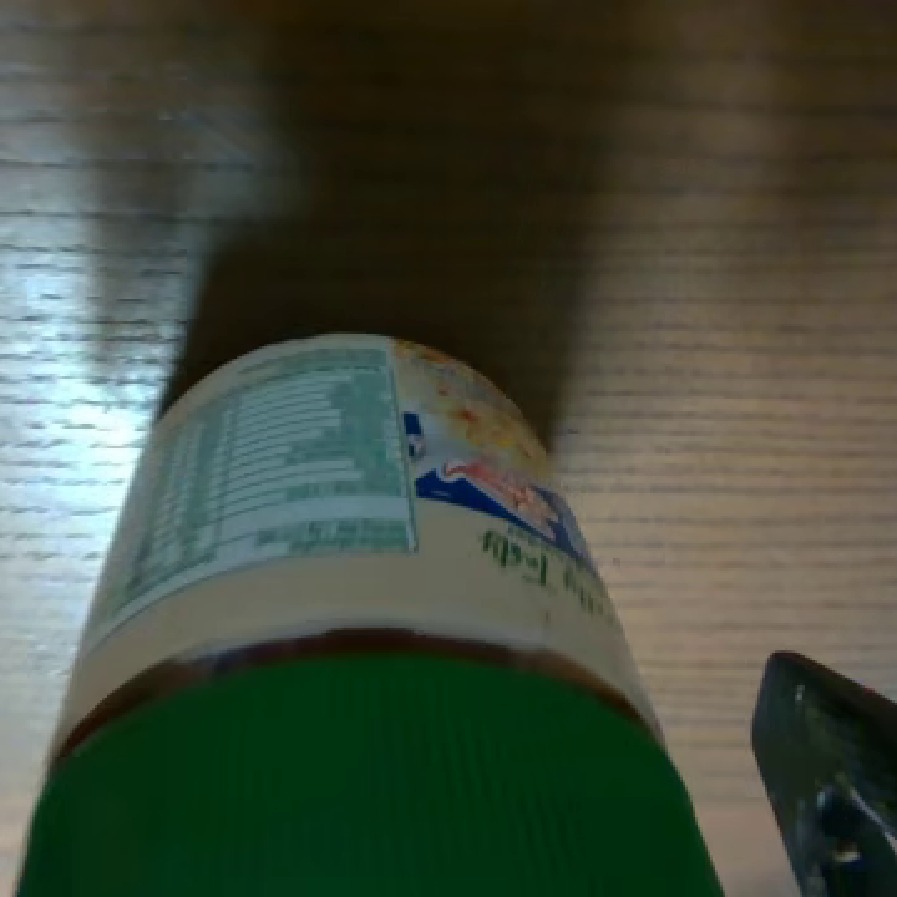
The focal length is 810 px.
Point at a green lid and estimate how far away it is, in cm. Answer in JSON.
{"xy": [392, 773], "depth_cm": 5.9}
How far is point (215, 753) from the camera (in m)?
0.06
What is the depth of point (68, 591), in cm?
14.6
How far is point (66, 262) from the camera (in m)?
0.11
